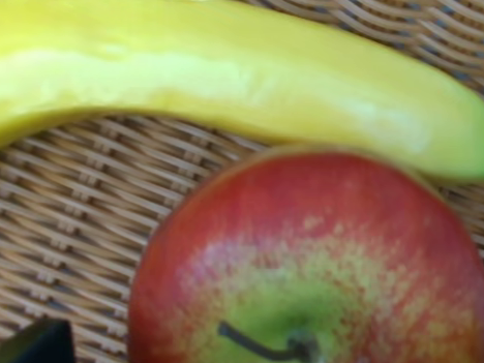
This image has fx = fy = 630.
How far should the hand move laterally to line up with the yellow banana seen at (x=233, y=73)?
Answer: 19 millimeters to the left
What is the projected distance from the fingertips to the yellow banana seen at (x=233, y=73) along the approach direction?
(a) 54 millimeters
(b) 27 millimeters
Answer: a
